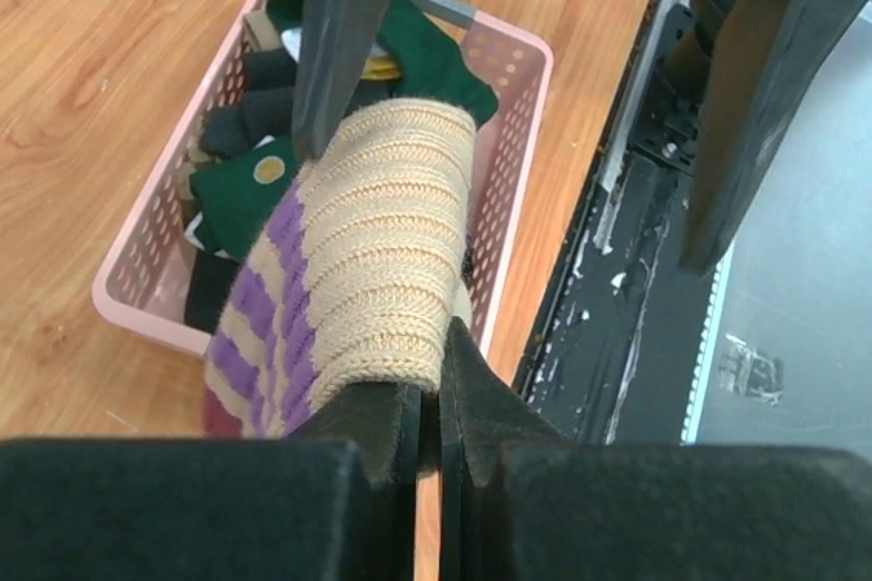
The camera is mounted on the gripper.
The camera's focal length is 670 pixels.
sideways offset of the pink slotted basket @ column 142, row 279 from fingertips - 17.7 centimetres to the left
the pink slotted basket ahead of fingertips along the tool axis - 14.9 centimetres
